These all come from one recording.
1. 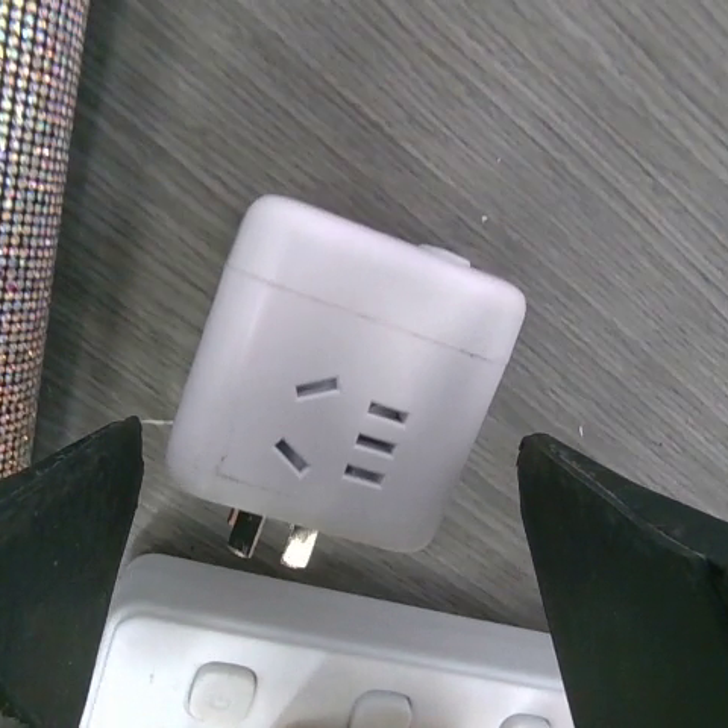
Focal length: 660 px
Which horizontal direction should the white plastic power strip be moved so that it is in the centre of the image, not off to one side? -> right
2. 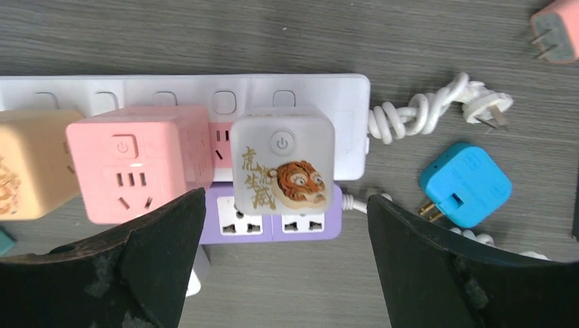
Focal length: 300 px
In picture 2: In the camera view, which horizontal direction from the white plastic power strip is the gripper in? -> right
